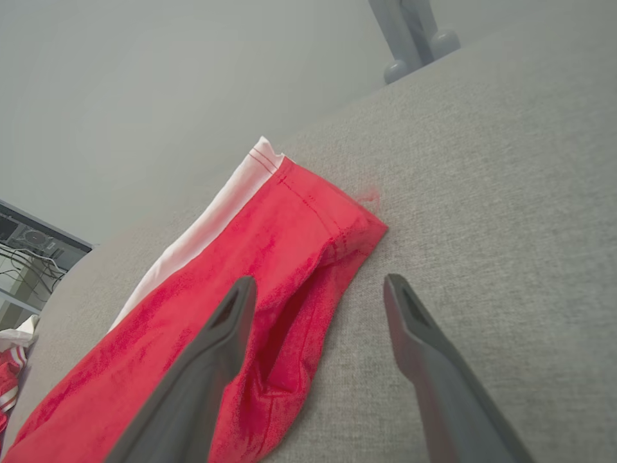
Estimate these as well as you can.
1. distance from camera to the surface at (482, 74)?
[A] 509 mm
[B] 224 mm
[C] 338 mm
B
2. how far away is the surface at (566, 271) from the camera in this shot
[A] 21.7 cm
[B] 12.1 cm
B
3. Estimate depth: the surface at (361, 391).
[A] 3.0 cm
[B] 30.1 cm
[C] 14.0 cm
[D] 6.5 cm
C
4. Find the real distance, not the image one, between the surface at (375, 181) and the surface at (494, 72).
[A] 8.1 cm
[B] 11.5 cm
B
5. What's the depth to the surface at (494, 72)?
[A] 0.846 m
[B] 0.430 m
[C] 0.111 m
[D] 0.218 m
D
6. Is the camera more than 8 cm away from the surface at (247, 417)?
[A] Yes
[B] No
A
